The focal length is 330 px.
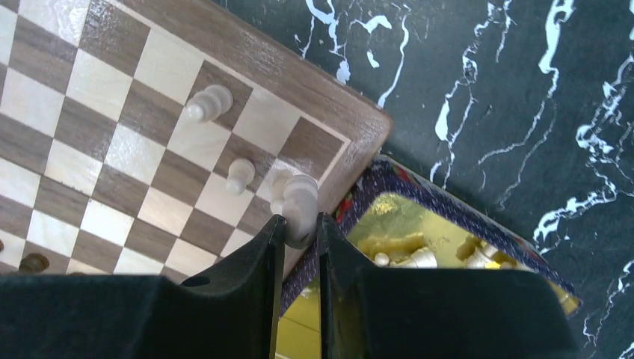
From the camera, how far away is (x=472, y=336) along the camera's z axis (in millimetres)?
30

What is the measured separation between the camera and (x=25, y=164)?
0.667 ft

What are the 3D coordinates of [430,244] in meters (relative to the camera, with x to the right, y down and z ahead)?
(0.089, 0.048, 0.254)

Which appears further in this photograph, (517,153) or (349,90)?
(517,153)

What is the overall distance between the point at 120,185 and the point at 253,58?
0.394 ft

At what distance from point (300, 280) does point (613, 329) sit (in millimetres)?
312

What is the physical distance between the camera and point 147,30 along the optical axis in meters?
0.172

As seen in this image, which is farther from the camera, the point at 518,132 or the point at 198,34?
the point at 518,132

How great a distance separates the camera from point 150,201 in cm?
21.5

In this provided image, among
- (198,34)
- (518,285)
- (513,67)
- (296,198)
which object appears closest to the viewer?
(518,285)

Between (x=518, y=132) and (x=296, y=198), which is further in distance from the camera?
(x=518, y=132)

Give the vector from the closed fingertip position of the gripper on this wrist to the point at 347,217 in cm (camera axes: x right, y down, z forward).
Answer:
(2.6, 0.3, 4.6)

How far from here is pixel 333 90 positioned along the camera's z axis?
7.32 inches

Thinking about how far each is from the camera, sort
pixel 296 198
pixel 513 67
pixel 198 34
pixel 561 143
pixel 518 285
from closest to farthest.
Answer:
pixel 518 285 → pixel 296 198 → pixel 198 34 → pixel 513 67 → pixel 561 143

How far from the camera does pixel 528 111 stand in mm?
215

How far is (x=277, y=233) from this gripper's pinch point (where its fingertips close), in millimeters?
33

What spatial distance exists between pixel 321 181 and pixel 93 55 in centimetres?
14.7

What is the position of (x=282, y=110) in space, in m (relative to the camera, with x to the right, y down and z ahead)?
(-0.021, -0.042, 0.190)

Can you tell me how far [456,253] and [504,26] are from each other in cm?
16.5

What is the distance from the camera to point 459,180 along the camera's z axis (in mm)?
237

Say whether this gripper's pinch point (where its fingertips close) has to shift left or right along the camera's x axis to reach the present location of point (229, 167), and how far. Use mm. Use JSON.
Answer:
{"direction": "left", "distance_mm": 46}

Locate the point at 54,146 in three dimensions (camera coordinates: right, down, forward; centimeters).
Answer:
(-16.3, -2.3, 19.9)

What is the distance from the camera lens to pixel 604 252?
0.265m

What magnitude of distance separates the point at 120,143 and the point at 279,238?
5.48 inches

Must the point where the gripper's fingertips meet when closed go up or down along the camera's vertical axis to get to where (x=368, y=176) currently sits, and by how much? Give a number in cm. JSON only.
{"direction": "up", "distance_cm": 2.2}

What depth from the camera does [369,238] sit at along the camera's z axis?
251 millimetres

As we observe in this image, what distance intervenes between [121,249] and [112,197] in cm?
4.2
